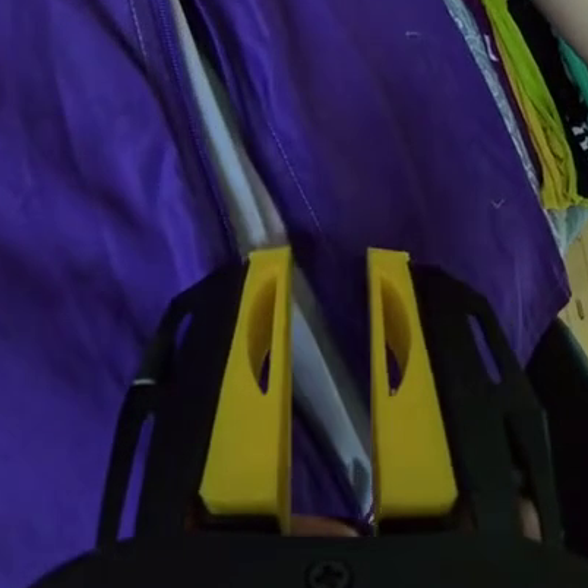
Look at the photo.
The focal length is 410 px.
Point x=147, y=231 — depth in inches? Leave out the unit.
Answer: 6.0
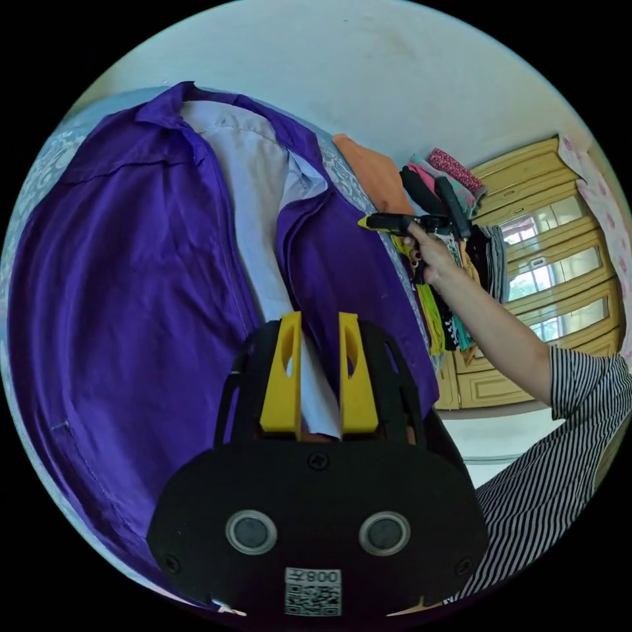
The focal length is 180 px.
Point x=306, y=280 — depth in inches? Leave out the unit.
Answer: 9.2
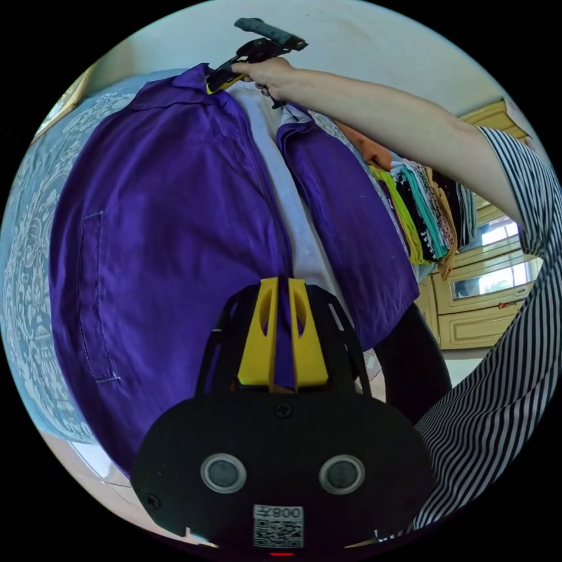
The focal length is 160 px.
Point x=288, y=219 — depth in inches? Leave out the unit.
Answer: 8.1
